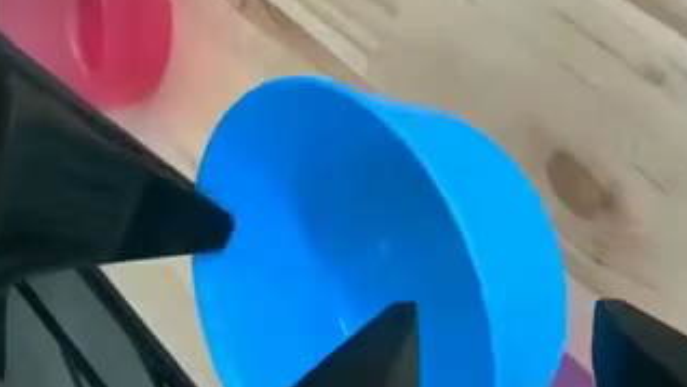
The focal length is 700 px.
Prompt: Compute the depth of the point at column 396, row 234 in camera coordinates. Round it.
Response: 20 cm.

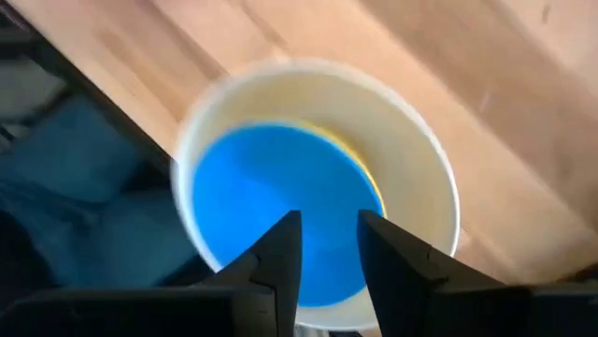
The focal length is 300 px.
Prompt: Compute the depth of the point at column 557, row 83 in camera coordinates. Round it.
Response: 16 cm.

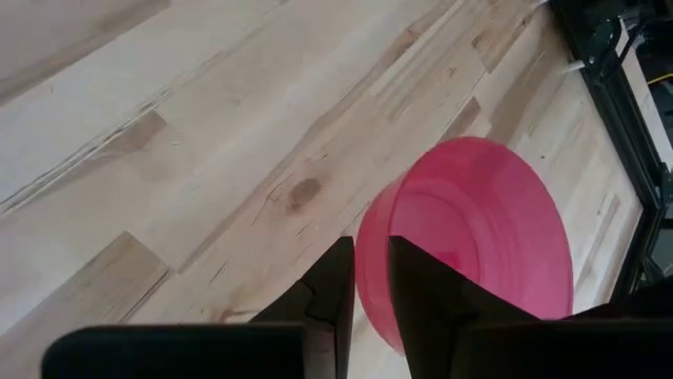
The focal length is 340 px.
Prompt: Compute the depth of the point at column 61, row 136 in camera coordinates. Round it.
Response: 19 cm.

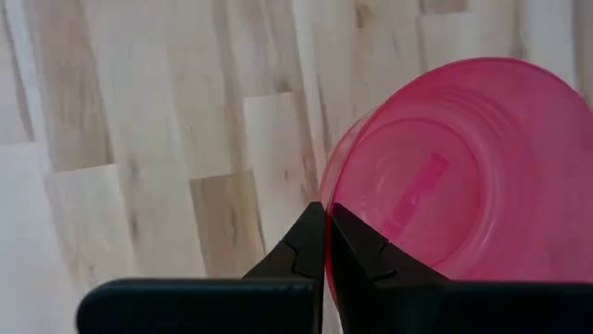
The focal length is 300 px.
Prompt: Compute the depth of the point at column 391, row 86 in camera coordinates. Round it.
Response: 22 cm.

